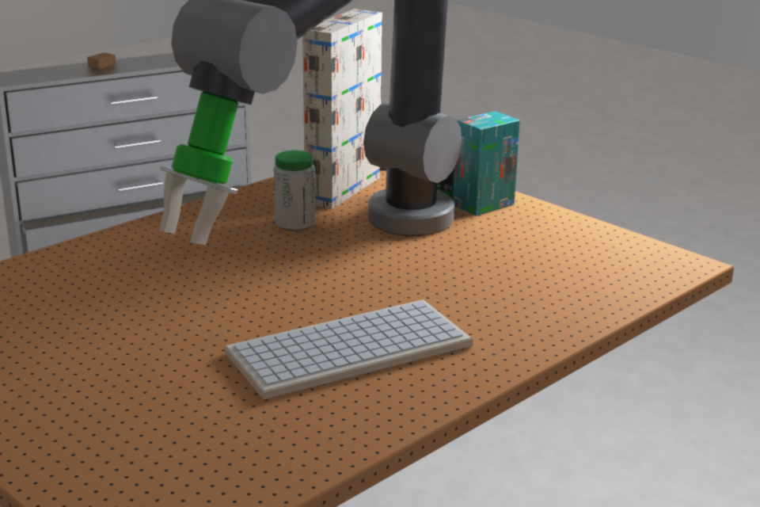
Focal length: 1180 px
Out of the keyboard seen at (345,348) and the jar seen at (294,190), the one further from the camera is the jar.
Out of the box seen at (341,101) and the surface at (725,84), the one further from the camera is the surface at (725,84).
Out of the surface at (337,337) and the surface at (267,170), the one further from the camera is the surface at (267,170).
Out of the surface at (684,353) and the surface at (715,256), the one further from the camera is the surface at (715,256).
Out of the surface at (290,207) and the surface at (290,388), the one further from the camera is the surface at (290,207).
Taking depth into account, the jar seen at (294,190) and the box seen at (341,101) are 0.18m apart.
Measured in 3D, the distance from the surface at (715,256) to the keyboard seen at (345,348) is 2.91m.
